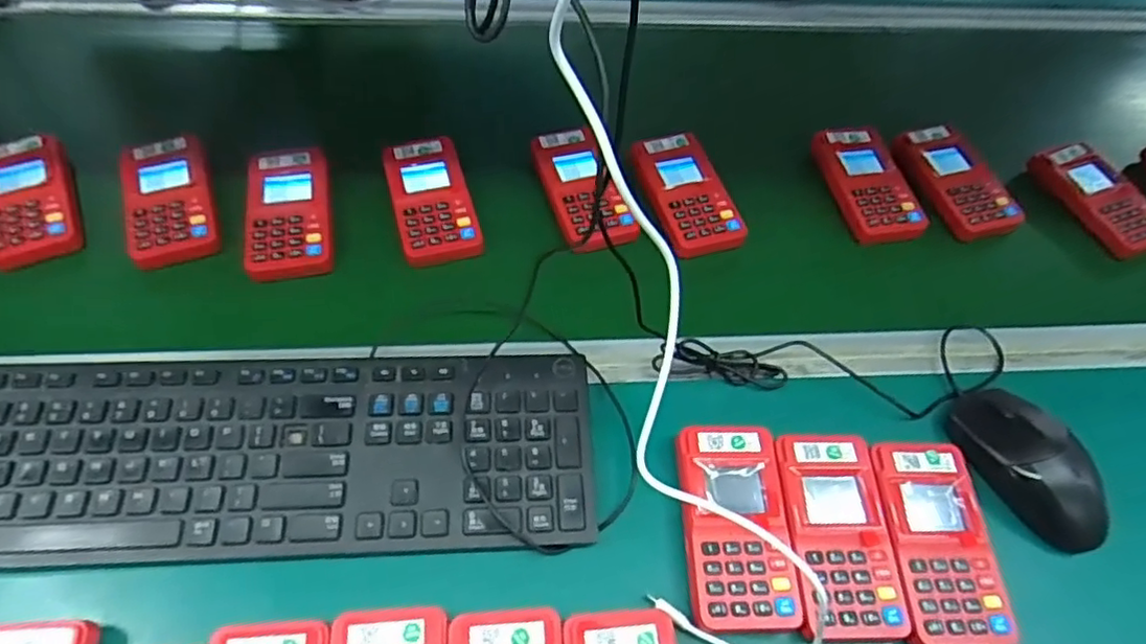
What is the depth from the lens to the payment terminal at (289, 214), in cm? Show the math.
Edges: (291, 149), (290, 278)
Real size parallel to the image plane ≈ 10.4 cm
Size in the image = √((291 − 290)² + (278 − 149)²) = 129 px
Focal length ≈ 660 px
Distance = focal length × real size ÷ size in the image = 660 × 10.4 ÷ 129 = 53.2 cm
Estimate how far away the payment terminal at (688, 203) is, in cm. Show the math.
Edges: (659, 137), (719, 251)
Real size parallel to the image plane ≈ 11.2 cm
Size in the image = √((719 − 659)² + (251 − 137)²) = 129 px
Distance = focal length × real size ÷ size in the image = 660 × 11.2 ÷ 129 = 57.3 cm
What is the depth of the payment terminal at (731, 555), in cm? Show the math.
Edges: (728, 425), (749, 631)
Real size parallel to the image plane ≈ 12.6 cm
Size in the image = √((749 − 728)² + (631 − 425)²) = 207 px
Distance = focal length × real size ÷ size in the image = 660 × 12.6 ÷ 207 = 40.2 cm
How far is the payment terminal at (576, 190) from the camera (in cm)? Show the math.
Edges: (547, 133), (604, 248)
Real size parallel to the image plane ≈ 10.9 cm
Size in the image = √((604 − 547)² + (248 − 133)²) = 128 px
Distance = focal length × real size ÷ size in the image = 660 × 10.9 ÷ 128 = 56.2 cm
